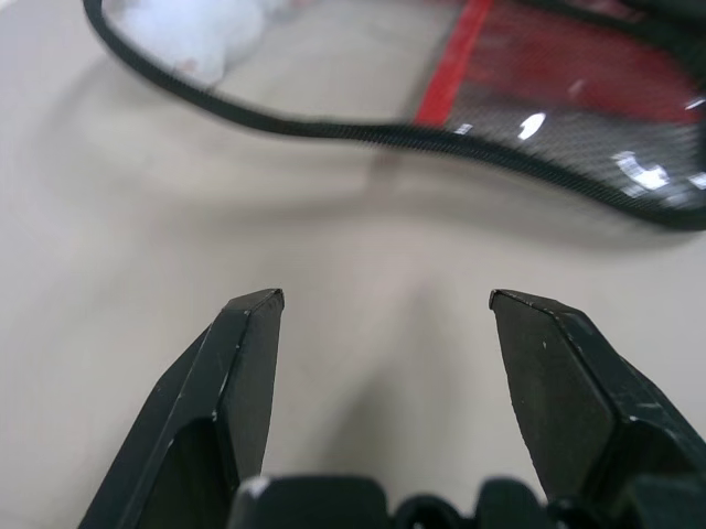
what depth is point (655, 409) at
a. 6.0 cm b. 3.5 cm
Answer: a
Find the depth of point (213, 428).
a. 2.5 cm b. 3.9 cm c. 6.0 cm d. 9.4 cm
Answer: c
Please determine how far apart point (399, 401) and point (205, 397) are.
a. 6.3 cm b. 2.9 cm c. 4.3 cm d. 9.4 cm
Answer: a
Estimate, in the real 3D scene, the distance from point (213, 428) to point (655, 409).
a. 2.9 cm b. 6.2 cm c. 1.9 cm d. 4.2 cm
Answer: b
